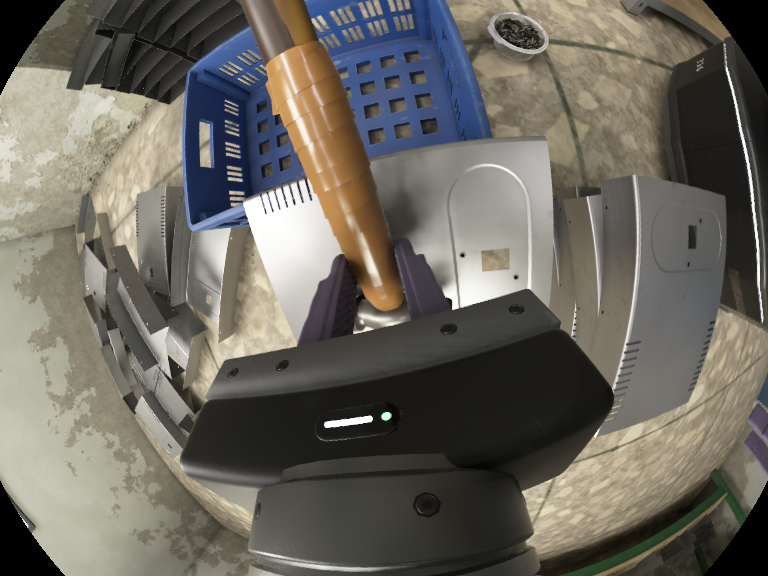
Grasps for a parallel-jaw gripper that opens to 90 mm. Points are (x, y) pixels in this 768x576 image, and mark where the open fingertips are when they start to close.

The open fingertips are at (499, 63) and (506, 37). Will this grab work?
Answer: Yes

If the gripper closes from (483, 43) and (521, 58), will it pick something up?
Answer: No

